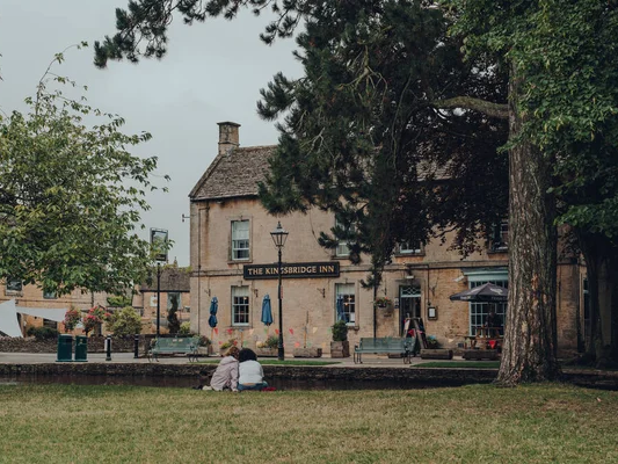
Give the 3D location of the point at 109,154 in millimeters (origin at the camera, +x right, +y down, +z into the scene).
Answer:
(-4371, -1690, 19973)

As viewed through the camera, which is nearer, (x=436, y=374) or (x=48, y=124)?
(x=48, y=124)

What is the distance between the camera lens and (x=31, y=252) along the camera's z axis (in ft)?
59.4

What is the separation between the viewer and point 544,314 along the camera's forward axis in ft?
55.9

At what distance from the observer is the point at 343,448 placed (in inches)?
391

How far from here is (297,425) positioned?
39.0 ft

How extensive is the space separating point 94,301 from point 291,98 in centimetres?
4459

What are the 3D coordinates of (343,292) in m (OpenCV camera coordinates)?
(1.40, 2.44, 36.53)

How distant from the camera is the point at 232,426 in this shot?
38.9ft

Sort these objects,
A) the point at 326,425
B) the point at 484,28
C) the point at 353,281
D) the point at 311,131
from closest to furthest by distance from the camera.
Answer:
1. the point at 326,425
2. the point at 484,28
3. the point at 311,131
4. the point at 353,281

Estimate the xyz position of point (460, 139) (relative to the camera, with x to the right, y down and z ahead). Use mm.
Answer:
(4015, -2436, 24045)

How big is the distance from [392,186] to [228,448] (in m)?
10.4

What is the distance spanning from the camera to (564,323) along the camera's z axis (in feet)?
103

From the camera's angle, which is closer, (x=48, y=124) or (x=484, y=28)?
(x=484, y=28)

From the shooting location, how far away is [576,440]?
10.5 m

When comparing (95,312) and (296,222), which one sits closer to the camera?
(296,222)

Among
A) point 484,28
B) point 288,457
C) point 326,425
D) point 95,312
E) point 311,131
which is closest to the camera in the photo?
point 288,457

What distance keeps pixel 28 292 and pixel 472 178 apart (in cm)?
3610

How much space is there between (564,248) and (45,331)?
25.5 meters

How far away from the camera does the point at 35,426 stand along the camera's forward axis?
12.1 metres

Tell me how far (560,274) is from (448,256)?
4.31 meters

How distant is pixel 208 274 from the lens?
3968 cm

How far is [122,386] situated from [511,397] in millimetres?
9038
